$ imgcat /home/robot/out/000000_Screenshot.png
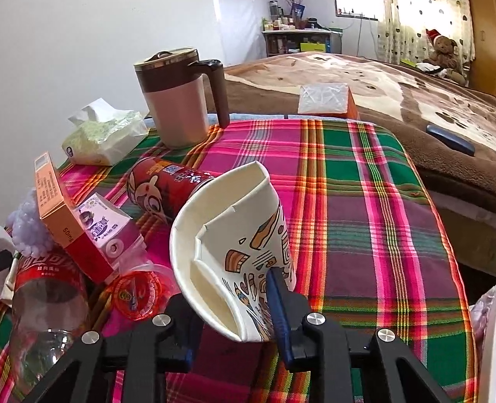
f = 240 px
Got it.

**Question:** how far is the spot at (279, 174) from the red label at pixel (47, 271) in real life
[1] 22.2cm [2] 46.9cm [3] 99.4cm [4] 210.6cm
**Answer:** 1

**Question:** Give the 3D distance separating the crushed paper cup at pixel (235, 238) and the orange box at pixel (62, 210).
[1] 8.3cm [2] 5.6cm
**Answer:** 1

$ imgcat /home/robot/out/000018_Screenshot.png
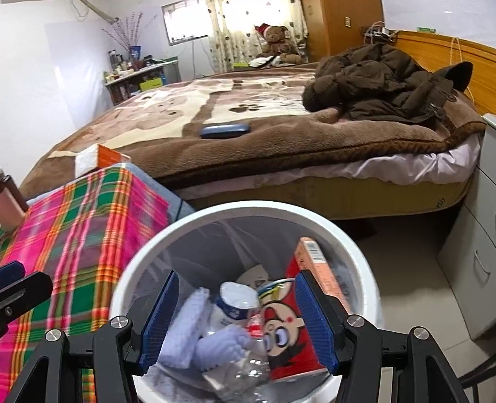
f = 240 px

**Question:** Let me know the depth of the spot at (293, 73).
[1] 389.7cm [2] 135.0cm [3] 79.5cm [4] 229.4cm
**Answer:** 2

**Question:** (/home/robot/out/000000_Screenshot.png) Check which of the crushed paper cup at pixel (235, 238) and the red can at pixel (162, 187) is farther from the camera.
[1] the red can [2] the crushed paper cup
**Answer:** 1

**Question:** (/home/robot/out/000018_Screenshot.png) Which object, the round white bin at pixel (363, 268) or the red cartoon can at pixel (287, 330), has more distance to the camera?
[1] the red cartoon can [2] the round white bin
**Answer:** 2

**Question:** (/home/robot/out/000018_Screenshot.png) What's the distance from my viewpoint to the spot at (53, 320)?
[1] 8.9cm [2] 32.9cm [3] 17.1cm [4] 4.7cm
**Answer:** 3

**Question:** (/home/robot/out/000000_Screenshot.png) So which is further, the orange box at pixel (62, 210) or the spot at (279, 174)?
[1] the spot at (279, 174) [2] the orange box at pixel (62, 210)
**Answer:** 1

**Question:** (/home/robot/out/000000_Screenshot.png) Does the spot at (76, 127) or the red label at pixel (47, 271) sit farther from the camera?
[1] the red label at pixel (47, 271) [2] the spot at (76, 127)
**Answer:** 2

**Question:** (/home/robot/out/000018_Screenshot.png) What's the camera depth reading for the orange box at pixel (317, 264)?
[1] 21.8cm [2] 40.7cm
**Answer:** 1

